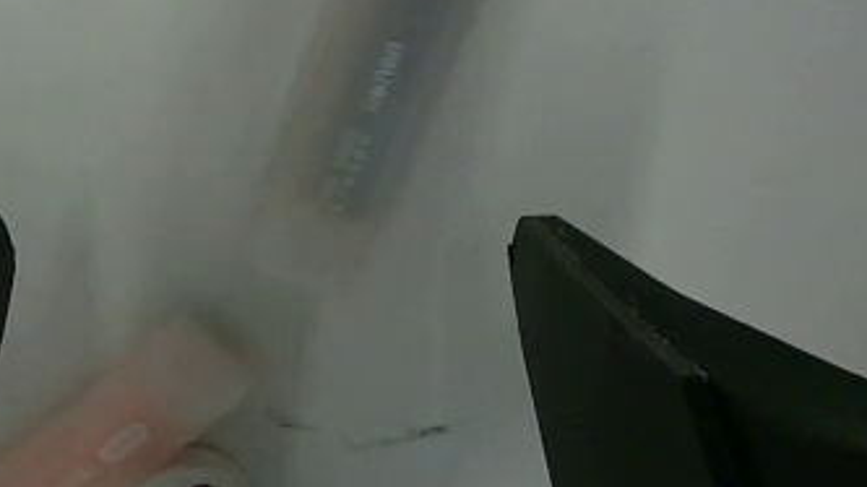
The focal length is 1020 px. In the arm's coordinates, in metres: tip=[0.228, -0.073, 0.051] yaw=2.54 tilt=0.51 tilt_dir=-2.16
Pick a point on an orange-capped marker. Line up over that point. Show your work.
Orange-capped marker: pixel (371, 102)
Where the gripper would land: (270, 111)
Offset right in the picture ≈ 0.018 m
Offset up in the picture ≈ 0.007 m
Picture right, in the arm's axes = (cos(yaw), sin(yaw)) = (cos(2.54), sin(2.54)) = (-0.824, 0.566)
Picture up, in the arm's axes = (-sin(yaw), cos(yaw)) = (-0.566, -0.824)
Move = offset right * picture right + offset up * picture up = 0.018 * (-0.824, 0.566) + 0.007 * (-0.566, -0.824) = (-0.019, 0.004) m
New position = tip + move = (0.228, -0.073) + (-0.019, 0.004) = (0.209, -0.069) m
Distance to move = sqrt((-0.019)^2 + 0.004^2) = 0.019 m
Lined up already (within 0.02 m)? 0.019 < 0.02, so yes
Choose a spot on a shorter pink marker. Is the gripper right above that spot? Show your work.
Shorter pink marker: pixel (97, 454)
Where the gripper would land: (270, 111)
Offset right in the picture ≈ -0.038 m
Offset up in the picture ≈ -0.073 m
Picture right, in the arm's axes = (cos(yaw), sin(yaw)) = (cos(2.54), sin(2.54)) = (-0.824, 0.566)
Picture up, in the arm's axes = (-sin(yaw), cos(yaw)) = (-0.566, -0.824)
Move = offset right * picture right + offset up * picture up = -0.038 * (-0.824, 0.566) + (-0.073) * (-0.566, -0.824) = (0.073, 0.039) m
New position = tip + move = (0.228, -0.073) + (0.073, 0.039) = (0.301, -0.034) m
Distance to move = sqrt(0.073^2 + 0.039^2) = 0.083 m
Lined up (within 0.02 m)? 0.083 >= 0.02, so no
